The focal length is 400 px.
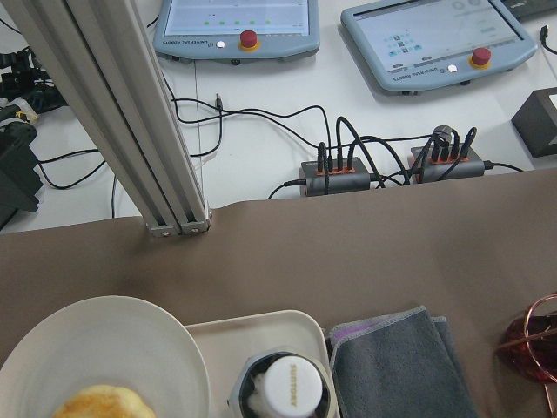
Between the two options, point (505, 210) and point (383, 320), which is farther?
point (505, 210)

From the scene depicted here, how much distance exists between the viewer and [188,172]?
0.367m

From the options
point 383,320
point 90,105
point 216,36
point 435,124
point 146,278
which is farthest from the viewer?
point 216,36

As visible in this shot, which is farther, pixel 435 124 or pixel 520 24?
pixel 520 24

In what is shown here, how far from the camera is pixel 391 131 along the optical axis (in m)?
0.666

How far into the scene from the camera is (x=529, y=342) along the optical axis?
0.361 meters

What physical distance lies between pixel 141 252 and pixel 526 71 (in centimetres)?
72.1

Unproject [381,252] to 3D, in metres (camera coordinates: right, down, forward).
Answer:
(0.116, 0.047, 0.458)

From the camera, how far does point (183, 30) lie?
2.378ft

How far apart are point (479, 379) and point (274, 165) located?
1.284 feet

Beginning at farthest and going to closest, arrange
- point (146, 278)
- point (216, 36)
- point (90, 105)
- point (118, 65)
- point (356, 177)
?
point (216, 36) > point (356, 177) > point (146, 278) > point (90, 105) > point (118, 65)

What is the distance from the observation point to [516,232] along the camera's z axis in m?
0.470

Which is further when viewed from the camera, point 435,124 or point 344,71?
point 344,71

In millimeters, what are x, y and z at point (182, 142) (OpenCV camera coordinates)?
(-81, -58, 342)

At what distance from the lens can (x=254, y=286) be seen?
0.440 m

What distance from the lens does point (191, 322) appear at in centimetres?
42.2

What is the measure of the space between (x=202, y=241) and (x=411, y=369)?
0.257m

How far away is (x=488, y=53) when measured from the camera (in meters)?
0.673

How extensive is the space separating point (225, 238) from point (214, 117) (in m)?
0.289

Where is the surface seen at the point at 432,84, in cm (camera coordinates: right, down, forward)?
(25.5, -20.9, 67.0)

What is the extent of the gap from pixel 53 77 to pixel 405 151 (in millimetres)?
513

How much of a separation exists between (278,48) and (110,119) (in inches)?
18.69

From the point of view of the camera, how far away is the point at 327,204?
0.486 m
